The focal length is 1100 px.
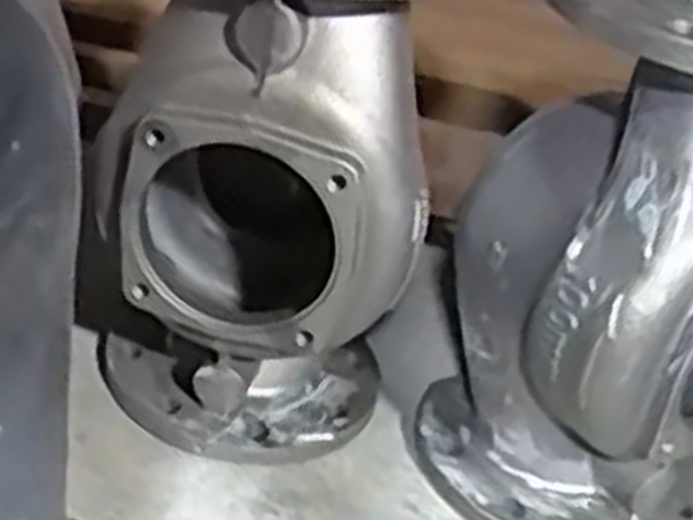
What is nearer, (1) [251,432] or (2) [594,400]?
(2) [594,400]

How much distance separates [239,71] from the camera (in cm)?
66.7

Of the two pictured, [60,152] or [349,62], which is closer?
[60,152]

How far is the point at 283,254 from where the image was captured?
83.9 centimetres

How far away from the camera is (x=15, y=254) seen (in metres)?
0.361

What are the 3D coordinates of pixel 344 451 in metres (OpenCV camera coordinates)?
(-0.002, 0.145, 0.827)

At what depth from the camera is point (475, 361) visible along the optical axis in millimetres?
812

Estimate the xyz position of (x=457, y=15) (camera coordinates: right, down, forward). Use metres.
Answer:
(0.110, -0.248, 1.153)

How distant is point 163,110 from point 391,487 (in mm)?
325

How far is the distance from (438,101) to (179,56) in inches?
18.86

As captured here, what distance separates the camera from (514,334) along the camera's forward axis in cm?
76.3

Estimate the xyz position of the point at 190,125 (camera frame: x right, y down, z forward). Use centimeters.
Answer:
(-9.7, -8.3, 67.6)

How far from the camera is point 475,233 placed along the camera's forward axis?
0.765 metres

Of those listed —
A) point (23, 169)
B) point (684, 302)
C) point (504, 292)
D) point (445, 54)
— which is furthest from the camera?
point (445, 54)

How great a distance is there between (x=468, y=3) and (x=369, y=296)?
0.567 meters

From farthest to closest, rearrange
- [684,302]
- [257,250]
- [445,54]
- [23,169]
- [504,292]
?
[445,54], [257,250], [504,292], [684,302], [23,169]

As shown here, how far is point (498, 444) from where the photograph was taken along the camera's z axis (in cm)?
82.1

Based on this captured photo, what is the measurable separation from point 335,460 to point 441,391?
0.381 ft

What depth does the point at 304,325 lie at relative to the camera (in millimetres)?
725

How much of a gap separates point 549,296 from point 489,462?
189 mm

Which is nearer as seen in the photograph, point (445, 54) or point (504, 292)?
point (504, 292)

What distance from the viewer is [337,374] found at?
883 millimetres

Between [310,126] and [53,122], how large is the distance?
0.327m
